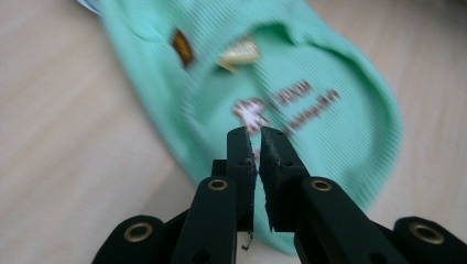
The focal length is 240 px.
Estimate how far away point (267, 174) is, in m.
0.088
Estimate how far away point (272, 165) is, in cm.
8.1
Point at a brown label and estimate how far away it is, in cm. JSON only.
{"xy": [181, 44], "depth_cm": 15.4}
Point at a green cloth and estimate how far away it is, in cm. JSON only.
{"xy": [312, 91], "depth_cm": 16.9}
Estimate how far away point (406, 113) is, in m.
0.174
